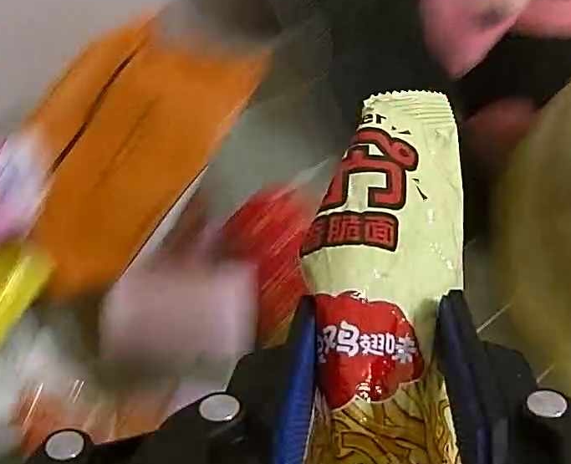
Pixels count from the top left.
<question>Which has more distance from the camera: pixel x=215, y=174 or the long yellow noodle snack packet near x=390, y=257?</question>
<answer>pixel x=215, y=174</answer>
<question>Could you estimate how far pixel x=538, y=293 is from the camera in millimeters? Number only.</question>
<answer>273</answer>
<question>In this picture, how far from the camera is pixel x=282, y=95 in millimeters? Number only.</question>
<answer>319</answer>
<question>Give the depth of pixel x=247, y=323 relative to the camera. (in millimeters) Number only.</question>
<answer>247</answer>
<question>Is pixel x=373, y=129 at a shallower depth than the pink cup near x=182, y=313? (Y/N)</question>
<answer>Y</answer>
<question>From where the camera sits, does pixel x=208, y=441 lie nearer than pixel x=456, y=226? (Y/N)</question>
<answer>Y</answer>
